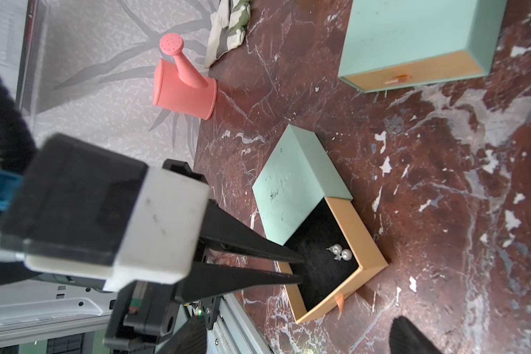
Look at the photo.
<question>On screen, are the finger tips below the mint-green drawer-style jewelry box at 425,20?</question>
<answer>Yes.</answer>
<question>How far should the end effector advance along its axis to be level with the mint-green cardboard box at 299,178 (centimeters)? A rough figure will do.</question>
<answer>It's 14 centimeters.</answer>
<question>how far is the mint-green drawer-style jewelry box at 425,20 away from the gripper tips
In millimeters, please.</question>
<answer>166 millimeters.</answer>
